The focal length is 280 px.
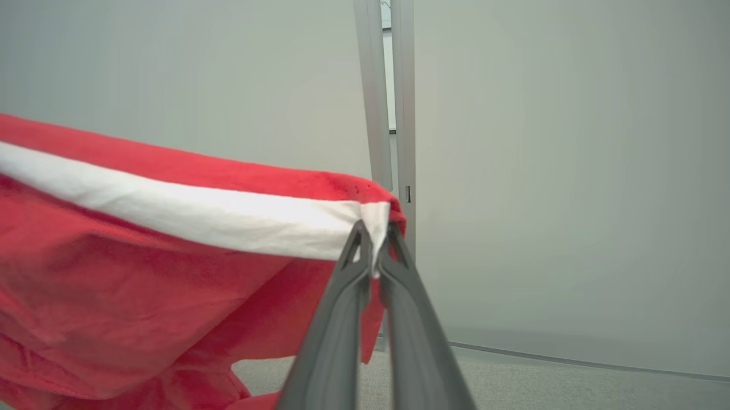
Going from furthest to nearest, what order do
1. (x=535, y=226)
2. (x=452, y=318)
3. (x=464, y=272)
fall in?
(x=452, y=318), (x=464, y=272), (x=535, y=226)

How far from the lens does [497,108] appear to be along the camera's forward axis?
43.8 cm

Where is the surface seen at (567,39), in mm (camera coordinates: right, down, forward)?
(281, -227, 377)

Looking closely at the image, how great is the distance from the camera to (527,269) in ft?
1.861

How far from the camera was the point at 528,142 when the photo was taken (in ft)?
1.486

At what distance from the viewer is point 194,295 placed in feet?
0.515

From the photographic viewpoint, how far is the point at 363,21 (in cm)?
40.4

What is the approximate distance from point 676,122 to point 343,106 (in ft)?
1.679

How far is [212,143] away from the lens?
21.57 inches

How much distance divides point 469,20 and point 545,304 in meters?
0.552

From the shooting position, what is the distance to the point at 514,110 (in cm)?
43.4

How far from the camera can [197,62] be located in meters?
0.476

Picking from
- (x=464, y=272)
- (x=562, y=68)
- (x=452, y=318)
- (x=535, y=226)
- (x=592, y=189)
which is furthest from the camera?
(x=452, y=318)

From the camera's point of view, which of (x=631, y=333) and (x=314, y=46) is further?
(x=631, y=333)

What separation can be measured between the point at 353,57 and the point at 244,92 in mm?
203

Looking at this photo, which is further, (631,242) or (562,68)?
(631,242)

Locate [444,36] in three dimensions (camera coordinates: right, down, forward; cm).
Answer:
(11.6, -24.2, 40.3)

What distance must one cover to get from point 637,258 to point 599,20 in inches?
16.87

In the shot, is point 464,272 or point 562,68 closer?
point 562,68

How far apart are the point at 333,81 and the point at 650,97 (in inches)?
18.69

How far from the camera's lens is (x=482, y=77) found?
1.380 ft

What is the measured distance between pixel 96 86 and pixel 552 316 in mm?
1021

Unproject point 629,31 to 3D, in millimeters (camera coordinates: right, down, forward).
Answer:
(354, -231, 355)
